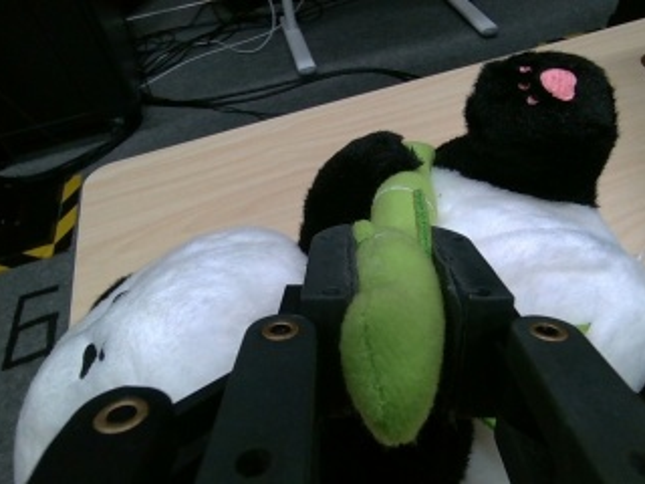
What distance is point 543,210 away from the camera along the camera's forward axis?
0.367ft

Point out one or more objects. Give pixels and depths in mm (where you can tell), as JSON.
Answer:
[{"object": "green bamboo stalk", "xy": [398, 303]}, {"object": "white belly", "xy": [551, 265], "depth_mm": 91}]

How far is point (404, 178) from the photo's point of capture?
5.04 inches

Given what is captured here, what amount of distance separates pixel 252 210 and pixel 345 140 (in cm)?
10.7

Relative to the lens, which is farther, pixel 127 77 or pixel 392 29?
pixel 392 29

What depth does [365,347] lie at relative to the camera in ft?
0.231

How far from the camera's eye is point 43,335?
1068 millimetres

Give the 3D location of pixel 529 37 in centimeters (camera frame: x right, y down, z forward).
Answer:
(82.1, -81.4, 167.9)

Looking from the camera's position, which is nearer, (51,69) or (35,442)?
(35,442)

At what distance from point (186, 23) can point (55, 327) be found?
1.652 m

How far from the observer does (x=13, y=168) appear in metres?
1.508

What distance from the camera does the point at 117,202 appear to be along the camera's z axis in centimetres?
37.0

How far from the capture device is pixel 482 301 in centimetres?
7.4

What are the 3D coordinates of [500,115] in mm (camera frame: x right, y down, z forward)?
(49, -35, 117)

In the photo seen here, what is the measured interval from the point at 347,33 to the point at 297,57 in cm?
31.1

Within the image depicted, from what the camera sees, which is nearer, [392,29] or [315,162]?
[315,162]

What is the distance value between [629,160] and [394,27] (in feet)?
5.800

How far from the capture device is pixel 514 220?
0.105 metres
